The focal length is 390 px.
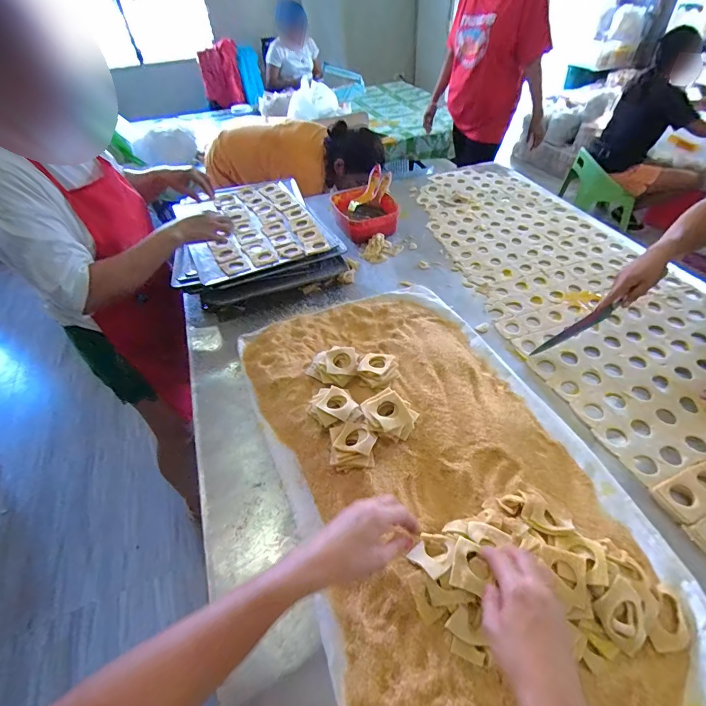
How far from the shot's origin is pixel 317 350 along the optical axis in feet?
2.629

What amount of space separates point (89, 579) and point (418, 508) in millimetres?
1379

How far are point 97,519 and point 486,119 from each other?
258.5 cm

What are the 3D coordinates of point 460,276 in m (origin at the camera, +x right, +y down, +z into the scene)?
(0.270, -0.192, 0.985)

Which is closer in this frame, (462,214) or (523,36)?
(462,214)

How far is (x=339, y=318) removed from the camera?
0.887m

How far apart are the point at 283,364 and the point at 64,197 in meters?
0.547

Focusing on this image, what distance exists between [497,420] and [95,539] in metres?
1.523

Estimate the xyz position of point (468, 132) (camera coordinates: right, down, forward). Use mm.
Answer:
(634, -1213, 2145)

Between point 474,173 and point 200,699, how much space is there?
61.45 inches

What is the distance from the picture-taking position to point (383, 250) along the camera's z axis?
1.076 m

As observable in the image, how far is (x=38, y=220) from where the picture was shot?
2.418ft

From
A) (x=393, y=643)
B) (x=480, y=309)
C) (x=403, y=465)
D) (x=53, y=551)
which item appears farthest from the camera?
(x=53, y=551)

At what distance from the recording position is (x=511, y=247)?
107.5 centimetres

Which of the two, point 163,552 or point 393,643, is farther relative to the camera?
point 163,552

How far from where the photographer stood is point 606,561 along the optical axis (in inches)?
18.67

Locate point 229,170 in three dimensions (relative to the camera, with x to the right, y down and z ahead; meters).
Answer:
(-0.500, -0.742, 1.584)

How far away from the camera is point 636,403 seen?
27.49 inches

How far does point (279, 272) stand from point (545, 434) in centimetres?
66.1

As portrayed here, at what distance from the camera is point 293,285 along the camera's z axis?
0.956 metres

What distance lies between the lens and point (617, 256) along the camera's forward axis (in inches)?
40.15

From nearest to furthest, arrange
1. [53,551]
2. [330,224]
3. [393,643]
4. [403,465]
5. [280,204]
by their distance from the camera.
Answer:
[393,643] < [403,465] < [280,204] < [330,224] < [53,551]

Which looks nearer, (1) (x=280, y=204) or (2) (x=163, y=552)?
(1) (x=280, y=204)
